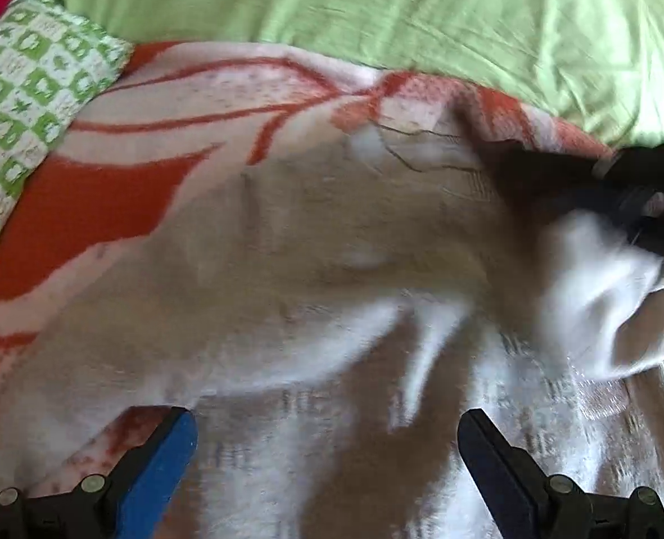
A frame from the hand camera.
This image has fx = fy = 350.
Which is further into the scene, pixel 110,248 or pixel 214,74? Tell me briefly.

Pixel 214,74.

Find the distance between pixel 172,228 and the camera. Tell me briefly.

Close to 0.227 m.

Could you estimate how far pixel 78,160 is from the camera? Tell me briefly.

About 0.270 m from the camera.

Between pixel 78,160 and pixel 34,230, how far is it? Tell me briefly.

Just about 0.088 m.

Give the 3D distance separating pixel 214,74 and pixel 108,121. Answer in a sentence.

The distance is about 0.135 m.

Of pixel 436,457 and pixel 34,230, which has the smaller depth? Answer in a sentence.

Pixel 436,457 is nearer the lens.

